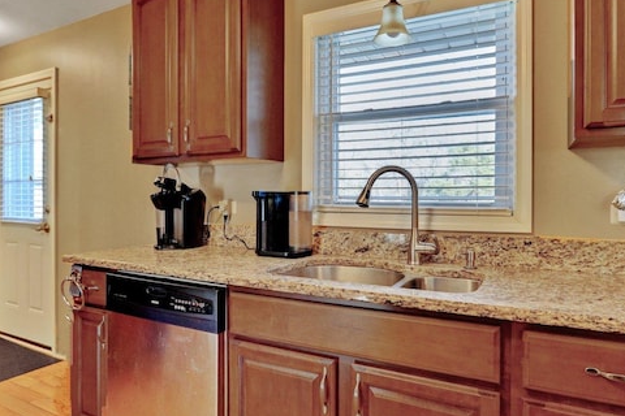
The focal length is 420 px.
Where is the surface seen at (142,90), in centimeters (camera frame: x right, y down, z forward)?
(-93, -65, 232)

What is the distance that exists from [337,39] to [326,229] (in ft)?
3.16

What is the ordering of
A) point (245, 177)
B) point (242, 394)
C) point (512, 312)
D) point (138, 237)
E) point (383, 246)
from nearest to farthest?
point (512, 312), point (242, 394), point (383, 246), point (245, 177), point (138, 237)

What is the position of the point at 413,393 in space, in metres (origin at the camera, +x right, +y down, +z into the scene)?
(0.30, 0.55, 1.27)

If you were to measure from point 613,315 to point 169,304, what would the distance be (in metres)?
1.50

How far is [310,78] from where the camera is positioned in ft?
7.04

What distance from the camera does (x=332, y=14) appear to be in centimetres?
206

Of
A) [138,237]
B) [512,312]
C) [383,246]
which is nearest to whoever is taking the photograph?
[512,312]

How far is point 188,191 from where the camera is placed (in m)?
2.35

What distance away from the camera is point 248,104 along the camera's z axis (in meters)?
2.00

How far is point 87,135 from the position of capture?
3113mm

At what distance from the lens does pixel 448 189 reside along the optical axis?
185cm

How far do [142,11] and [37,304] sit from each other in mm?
2528

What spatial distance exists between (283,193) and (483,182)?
0.90 m

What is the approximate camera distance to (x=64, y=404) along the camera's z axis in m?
2.60

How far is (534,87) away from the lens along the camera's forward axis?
5.40 ft

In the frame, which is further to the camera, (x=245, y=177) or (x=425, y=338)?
(x=245, y=177)

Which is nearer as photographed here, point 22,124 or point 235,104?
point 235,104

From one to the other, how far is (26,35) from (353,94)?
296 centimetres

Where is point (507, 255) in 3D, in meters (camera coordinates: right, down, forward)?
(0.79, 0.19, 1.68)

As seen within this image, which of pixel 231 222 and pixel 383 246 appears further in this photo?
pixel 231 222

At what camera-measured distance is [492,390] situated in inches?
45.8

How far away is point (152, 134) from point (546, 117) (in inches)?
75.5
